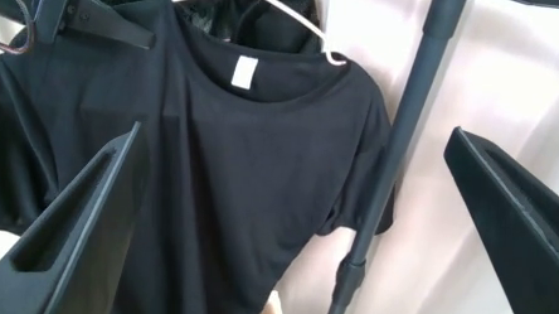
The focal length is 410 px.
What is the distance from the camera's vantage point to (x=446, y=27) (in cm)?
28.9

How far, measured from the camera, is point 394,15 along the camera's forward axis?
1.822 feet

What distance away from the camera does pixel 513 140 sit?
561 millimetres

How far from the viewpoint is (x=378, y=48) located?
0.59 meters

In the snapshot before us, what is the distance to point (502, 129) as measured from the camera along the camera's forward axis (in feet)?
1.84

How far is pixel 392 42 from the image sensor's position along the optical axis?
58.0 centimetres

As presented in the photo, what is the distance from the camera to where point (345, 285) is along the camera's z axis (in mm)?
507

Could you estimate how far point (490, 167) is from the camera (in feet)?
0.40

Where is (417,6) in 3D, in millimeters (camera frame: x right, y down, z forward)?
(179, -195, 530)

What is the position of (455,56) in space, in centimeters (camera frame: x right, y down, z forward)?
(23.5, -13.6, 54.9)

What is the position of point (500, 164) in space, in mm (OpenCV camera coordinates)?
(67, 2, 124)

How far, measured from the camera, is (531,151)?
0.54m
